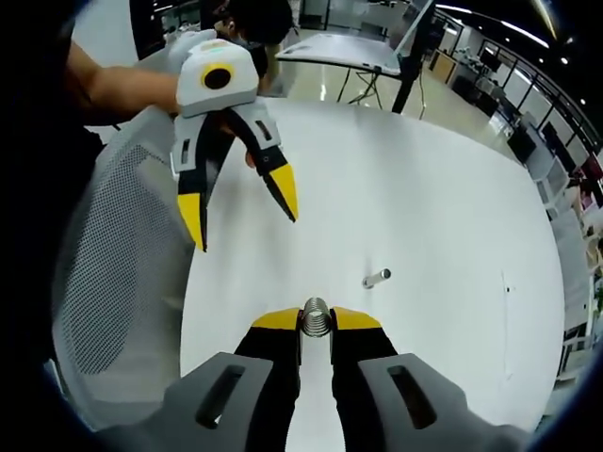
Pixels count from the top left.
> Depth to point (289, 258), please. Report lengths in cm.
From where the picture was taken, point (289, 258) is about 25.9 cm away.
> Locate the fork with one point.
This image doesn't seem to have a fork in it.
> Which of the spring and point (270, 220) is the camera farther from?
Between point (270, 220) and the spring, the one that lies farther from the camera is point (270, 220).
